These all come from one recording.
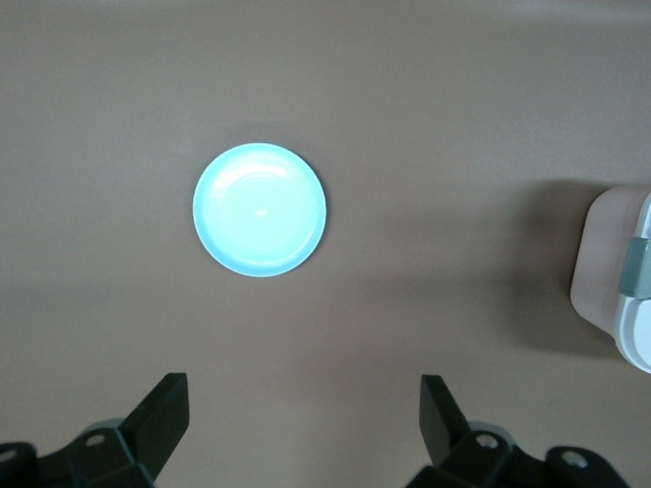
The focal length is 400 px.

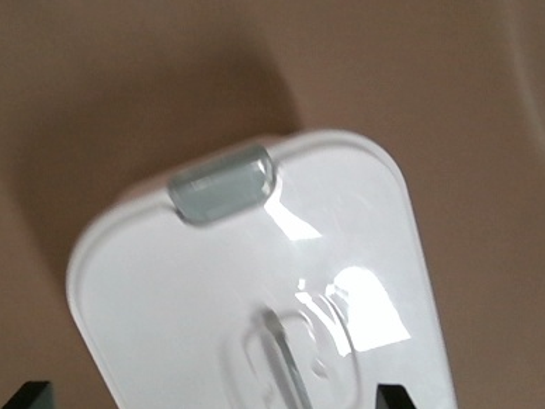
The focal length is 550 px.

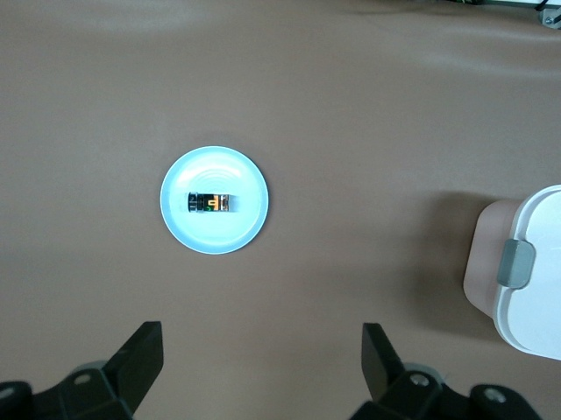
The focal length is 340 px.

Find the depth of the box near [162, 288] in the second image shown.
Around 34.5 centimetres.
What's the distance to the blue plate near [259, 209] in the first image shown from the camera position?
Around 55.8 centimetres.
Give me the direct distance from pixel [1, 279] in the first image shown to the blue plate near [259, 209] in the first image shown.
Around 40.1 centimetres.
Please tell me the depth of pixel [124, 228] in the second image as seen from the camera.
Around 32.8 centimetres.
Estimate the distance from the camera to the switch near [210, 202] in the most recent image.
Around 56.7 centimetres.
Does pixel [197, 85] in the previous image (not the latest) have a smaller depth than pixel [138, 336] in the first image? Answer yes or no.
Yes.
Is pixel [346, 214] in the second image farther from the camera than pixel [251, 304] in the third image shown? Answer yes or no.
No.
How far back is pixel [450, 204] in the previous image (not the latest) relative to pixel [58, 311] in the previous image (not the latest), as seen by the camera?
Around 8.0 centimetres.
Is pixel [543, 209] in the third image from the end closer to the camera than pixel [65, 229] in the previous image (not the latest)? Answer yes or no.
No.
